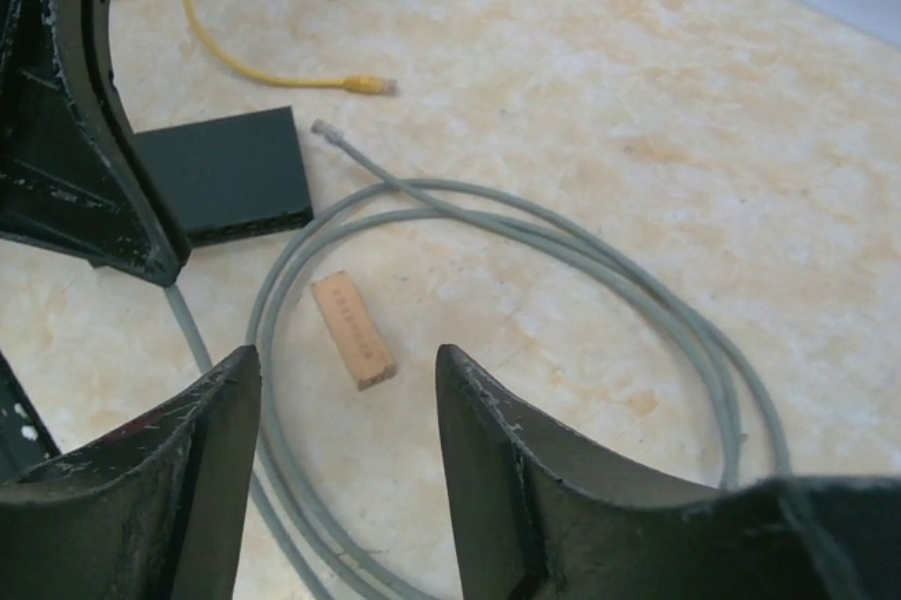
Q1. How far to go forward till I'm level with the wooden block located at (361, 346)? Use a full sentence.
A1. Only counting the approach direction, the wooden block located at (361, 346) is forward of the fingertip plane by 12.0 centimeters.

